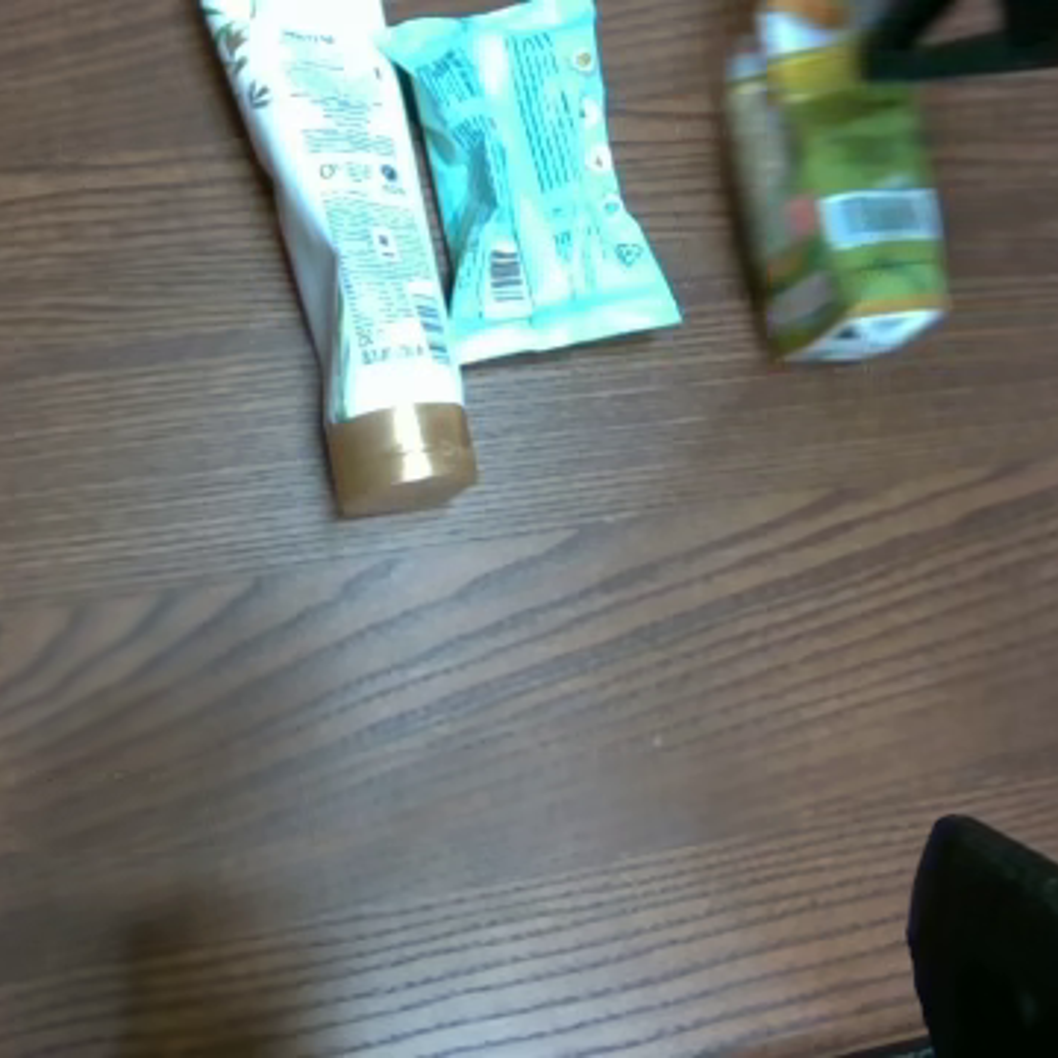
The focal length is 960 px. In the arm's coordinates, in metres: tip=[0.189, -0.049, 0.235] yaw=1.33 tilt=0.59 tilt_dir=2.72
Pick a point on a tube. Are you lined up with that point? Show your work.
Tube: at (310, 72)
Going straight down, the gripper lands at: (307, 708)
Offset right in the image ≈ -0.004 m
Offset up in the image ≈ 0.219 m
Image right, in the arm's axes = (cos(yaw), sin(yaw)) = (cos(1.33), sin(1.33)) = (0.238, 0.971)
Image up, in the arm's axes = (-sin(yaw), cos(yaw)) = (-0.971, 0.238)
Move = offset right × image right + offset up × image up = -0.004 × (0.238, 0.971) + 0.219 × (-0.971, 0.238) = (-0.214, 0.048) m
Goal = tip + move = (0.189, -0.049) + (-0.214, 0.048) = (-0.025, -0.001) m
Distance to move = √((-0.214)² + 0.048²) = 0.219 m
Lined up (within 0.02 m)? 0.219 ≥ 0.02, so no
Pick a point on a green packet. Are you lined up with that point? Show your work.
Green packet: at (556, 289)
Going straight down, the gripper lands at: (307, 708)
Offset right in the image ≈ 0.085 m
Offset up in the image ≈ 0.149 m
Image right, in the arm's axes = (cos(yaw), sin(yaw)) = (cos(1.33), sin(1.33)) = (0.238, 0.971)
Image up, in the arm's axes = (-sin(yaw), cos(yaw)) = (-0.971, 0.238)
Move = offset right × image right + offset up × image up = 0.085 × (0.238, 0.971) + 0.149 × (-0.971, 0.238) = (-0.124, 0.118) m
Goal = tip + move = (0.189, -0.049) + (-0.124, 0.118) = (0.065, 0.069) m
Distance to move = √((-0.124)² + 0.118²) = 0.171 m
Lined up (within 0.02 m)? 0.171 ≥ 0.02, so no
